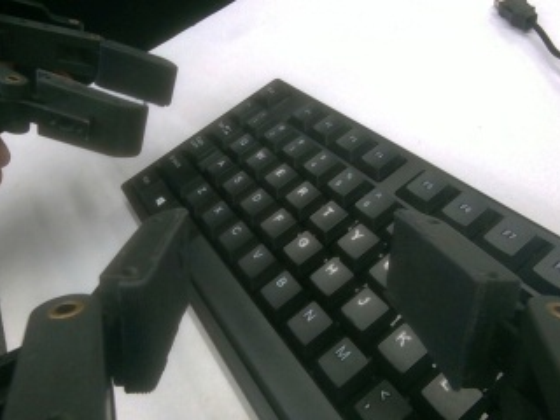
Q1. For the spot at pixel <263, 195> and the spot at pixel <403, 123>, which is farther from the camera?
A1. The spot at pixel <403, 123>

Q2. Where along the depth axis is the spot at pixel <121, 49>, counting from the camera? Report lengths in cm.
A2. About 19.6 centimeters

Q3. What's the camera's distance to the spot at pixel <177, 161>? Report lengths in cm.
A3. About 22.9 centimeters

